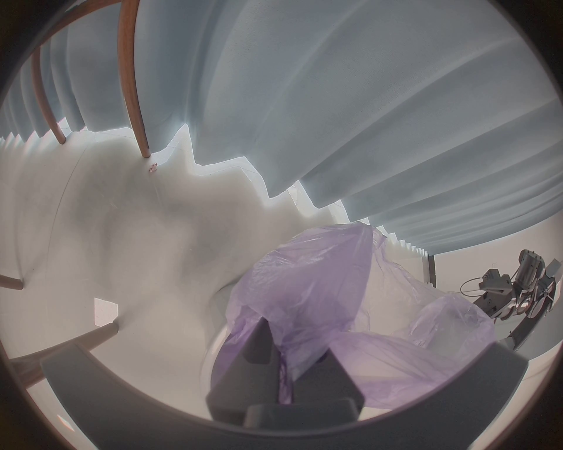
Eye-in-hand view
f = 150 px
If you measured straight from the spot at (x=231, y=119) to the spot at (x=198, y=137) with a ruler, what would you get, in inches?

3.2

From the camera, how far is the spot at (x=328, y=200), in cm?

46.7

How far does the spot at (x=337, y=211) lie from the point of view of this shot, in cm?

63.8

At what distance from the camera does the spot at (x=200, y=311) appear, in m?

0.295

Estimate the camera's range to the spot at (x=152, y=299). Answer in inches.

9.8

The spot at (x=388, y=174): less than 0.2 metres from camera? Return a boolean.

False

